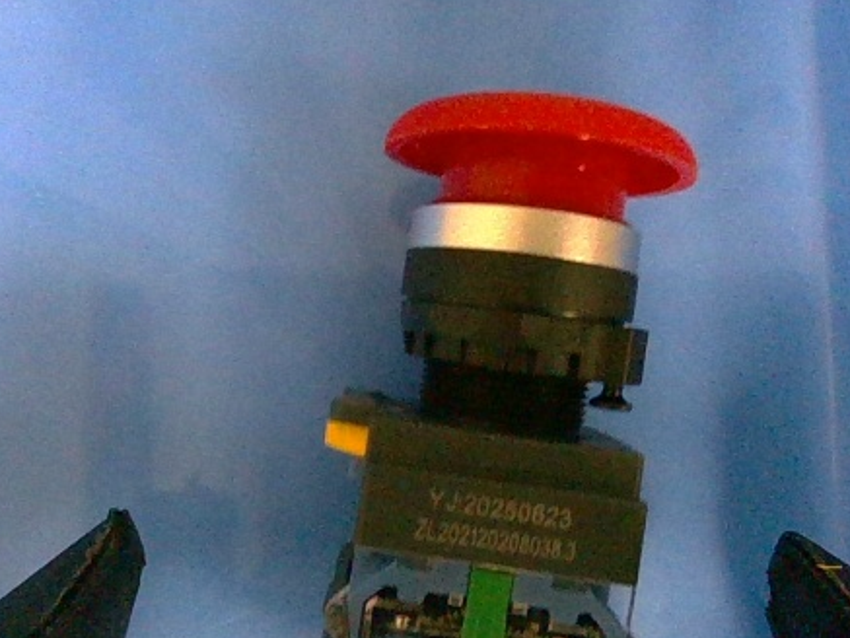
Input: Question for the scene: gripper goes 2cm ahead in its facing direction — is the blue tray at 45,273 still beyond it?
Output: Yep
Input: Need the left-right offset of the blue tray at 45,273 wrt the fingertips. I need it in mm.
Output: 61 left
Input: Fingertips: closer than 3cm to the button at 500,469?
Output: Yep
